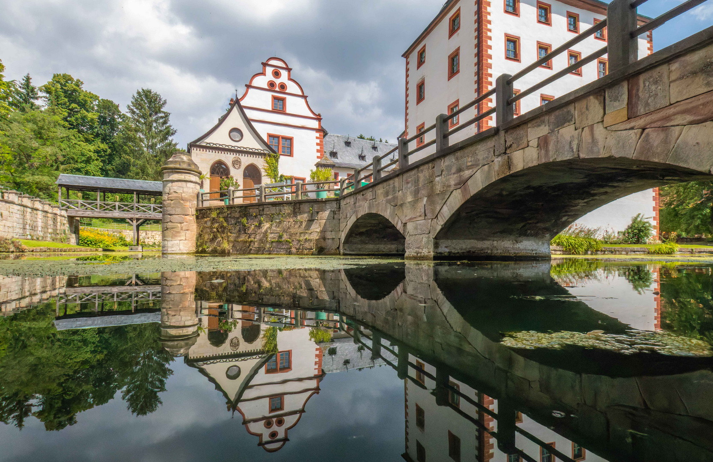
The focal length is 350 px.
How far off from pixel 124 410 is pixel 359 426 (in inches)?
25.6

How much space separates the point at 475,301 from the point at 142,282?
3.72 metres

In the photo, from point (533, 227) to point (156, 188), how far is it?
29.6 meters

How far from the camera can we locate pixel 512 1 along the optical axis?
1780 cm

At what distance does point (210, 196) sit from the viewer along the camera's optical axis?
83.0 ft

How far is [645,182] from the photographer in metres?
6.33

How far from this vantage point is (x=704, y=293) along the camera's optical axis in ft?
10.9

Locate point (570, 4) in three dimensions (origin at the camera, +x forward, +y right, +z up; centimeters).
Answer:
(1870, 1134, 1199)

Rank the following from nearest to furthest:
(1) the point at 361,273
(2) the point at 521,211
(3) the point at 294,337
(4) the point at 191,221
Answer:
(3) the point at 294,337, (1) the point at 361,273, (2) the point at 521,211, (4) the point at 191,221

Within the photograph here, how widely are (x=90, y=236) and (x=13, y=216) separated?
15.8ft

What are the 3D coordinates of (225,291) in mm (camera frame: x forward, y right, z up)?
(3412, -1266, -589)

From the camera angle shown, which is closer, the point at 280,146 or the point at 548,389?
the point at 548,389

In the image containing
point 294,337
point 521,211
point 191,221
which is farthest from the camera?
point 191,221

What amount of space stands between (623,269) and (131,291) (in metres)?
8.02

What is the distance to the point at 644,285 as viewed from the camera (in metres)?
4.00

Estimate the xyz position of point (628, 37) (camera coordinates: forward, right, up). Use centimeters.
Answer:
(383, 294, 209)

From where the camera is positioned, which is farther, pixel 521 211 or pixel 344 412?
pixel 521 211

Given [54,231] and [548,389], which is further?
[54,231]

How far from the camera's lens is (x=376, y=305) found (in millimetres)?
2818

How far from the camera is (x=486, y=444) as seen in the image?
854mm

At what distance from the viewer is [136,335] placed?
175 cm

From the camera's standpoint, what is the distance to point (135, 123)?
43.1 meters

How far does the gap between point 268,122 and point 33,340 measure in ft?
105
